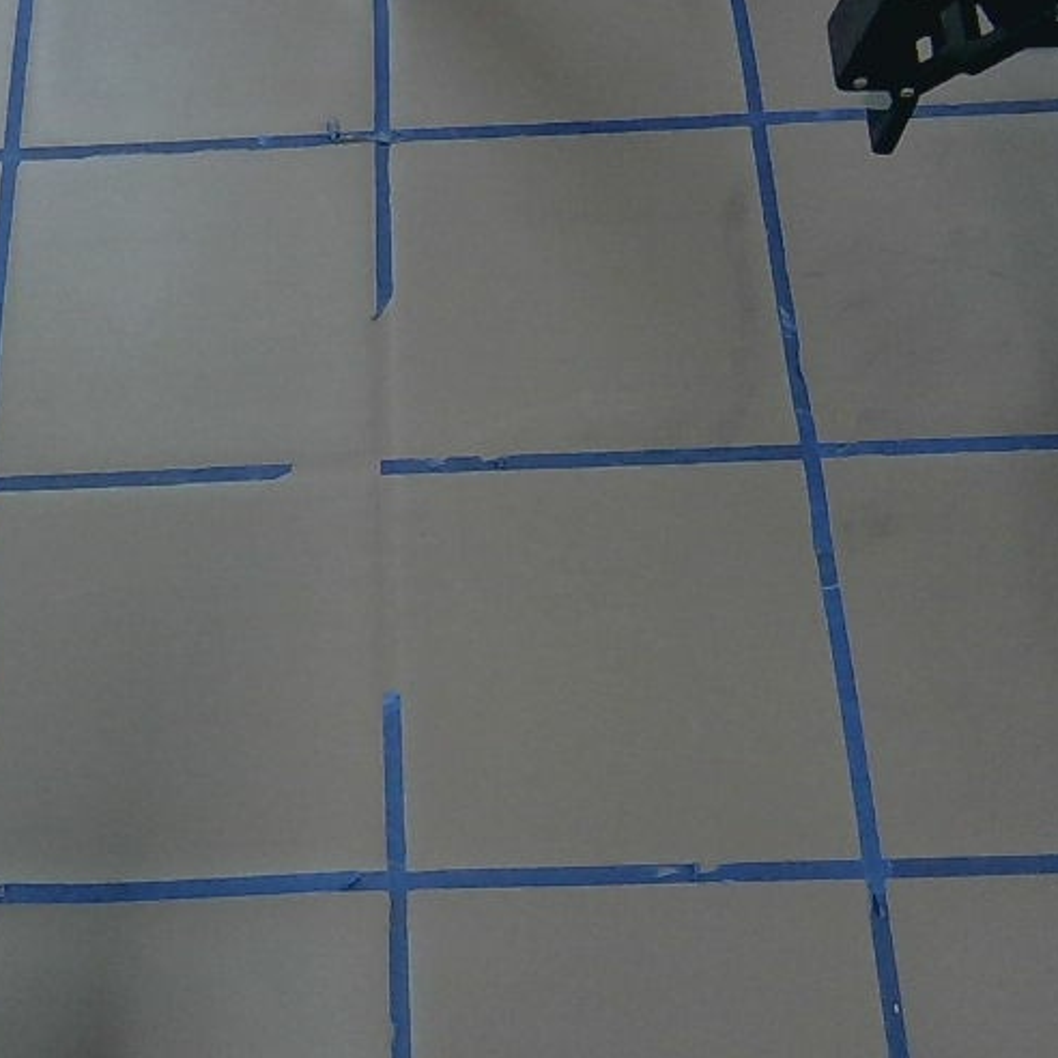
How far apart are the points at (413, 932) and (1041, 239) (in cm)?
56.6
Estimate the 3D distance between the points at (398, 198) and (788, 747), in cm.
41.4
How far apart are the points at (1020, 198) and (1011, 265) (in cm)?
5.6
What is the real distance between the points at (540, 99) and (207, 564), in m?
0.384
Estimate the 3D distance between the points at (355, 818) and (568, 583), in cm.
17.8
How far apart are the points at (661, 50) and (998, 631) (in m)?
0.433
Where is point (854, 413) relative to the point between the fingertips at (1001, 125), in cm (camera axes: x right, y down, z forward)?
4.6, 9.4, 30.6
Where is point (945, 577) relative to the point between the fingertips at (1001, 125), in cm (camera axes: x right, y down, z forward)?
8.2, 18.7, 26.4
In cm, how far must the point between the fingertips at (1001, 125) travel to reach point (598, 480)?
34.3
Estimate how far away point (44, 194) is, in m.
0.981
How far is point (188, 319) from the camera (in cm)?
93.7
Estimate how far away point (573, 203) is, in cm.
95.1
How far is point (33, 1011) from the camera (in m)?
0.770
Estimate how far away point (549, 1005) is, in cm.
75.5
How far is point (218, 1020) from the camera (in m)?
0.762
